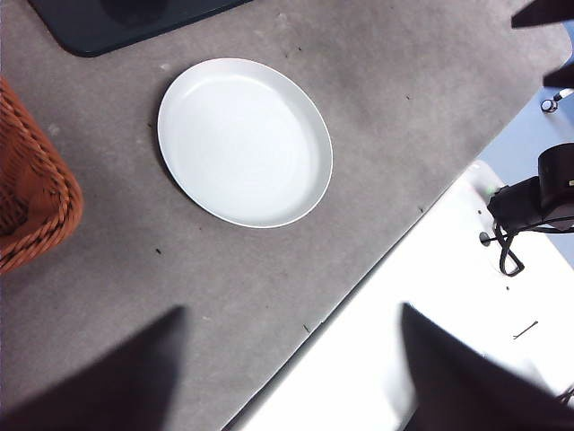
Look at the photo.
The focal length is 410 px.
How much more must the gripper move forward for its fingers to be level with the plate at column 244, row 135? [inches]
Moving straight along its axis, the tool tip reaches the level of the plate at column 244, row 135 after 12.9 inches.
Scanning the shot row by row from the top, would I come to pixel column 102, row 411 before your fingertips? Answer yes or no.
No.
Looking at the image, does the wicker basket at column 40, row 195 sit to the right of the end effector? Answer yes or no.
no
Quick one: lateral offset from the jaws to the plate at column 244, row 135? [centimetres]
The lateral shift required before the jaws line up with the plate at column 244, row 135 is 5.3 centimetres to the left.
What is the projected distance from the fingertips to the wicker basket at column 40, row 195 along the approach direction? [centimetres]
Ignoring sideways offset, the wicker basket at column 40, row 195 is ahead of the fingertips along the tool axis by 17.6 centimetres.
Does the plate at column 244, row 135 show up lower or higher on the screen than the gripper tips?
In the image, the plate at column 244, row 135 appears higher than the gripper tips.
